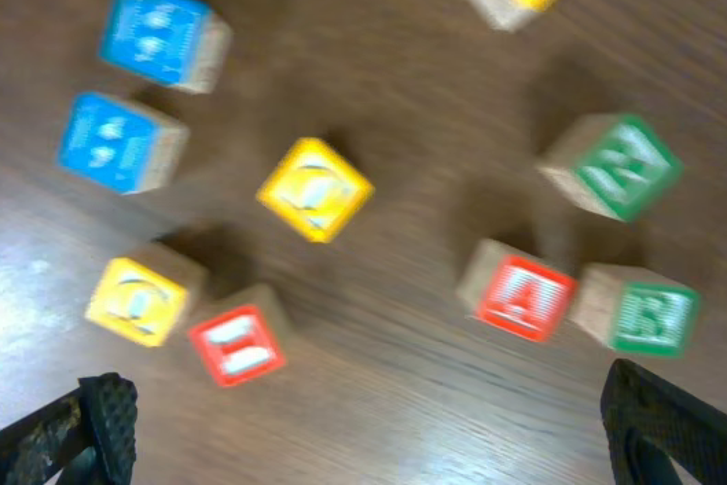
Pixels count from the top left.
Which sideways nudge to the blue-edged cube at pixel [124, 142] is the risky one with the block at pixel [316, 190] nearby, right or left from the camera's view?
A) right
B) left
A)
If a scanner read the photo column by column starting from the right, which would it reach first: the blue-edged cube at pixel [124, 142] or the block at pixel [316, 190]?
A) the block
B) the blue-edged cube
A)
